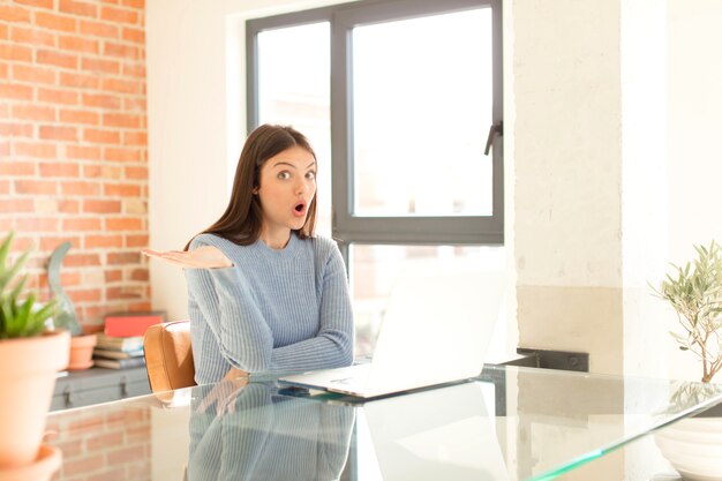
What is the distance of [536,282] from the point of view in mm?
2547

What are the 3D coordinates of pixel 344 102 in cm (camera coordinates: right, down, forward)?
(-7, -56, 364)

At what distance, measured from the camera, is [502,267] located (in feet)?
10.6

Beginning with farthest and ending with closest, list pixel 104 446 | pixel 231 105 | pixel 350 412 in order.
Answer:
1. pixel 231 105
2. pixel 350 412
3. pixel 104 446

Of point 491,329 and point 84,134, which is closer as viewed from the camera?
point 491,329

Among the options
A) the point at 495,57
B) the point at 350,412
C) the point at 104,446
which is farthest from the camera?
the point at 495,57

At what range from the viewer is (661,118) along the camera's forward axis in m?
2.57

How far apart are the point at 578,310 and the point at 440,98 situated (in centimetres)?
132

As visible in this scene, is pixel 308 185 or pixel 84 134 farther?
pixel 84 134

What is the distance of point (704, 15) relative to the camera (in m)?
2.60

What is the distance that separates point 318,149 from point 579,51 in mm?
1637

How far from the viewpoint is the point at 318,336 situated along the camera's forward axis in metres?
2.41

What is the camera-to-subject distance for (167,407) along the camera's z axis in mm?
1476

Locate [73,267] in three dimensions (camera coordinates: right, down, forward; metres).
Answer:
(-1.25, 0.12, 3.90)

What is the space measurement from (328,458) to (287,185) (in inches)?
58.2

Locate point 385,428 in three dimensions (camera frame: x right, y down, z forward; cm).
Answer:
(4, 28, 131)

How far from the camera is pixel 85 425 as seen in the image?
1.35 meters

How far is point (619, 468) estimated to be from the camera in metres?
2.29

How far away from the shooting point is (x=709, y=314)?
7.27 ft

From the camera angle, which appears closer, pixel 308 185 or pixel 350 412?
pixel 350 412

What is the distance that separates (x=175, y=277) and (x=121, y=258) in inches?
10.2

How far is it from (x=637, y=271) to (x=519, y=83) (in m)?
0.62

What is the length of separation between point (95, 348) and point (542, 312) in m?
2.08
